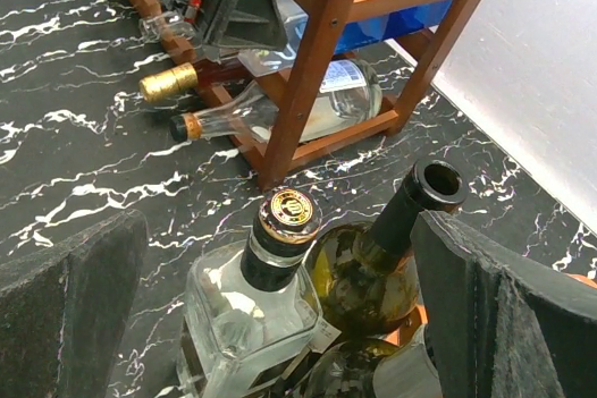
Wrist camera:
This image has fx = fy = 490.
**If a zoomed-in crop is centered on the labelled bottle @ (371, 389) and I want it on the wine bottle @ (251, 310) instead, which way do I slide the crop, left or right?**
left

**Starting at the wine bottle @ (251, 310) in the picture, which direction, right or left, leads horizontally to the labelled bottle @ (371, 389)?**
right

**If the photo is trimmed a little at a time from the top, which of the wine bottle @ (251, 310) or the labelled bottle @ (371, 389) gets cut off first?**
the wine bottle

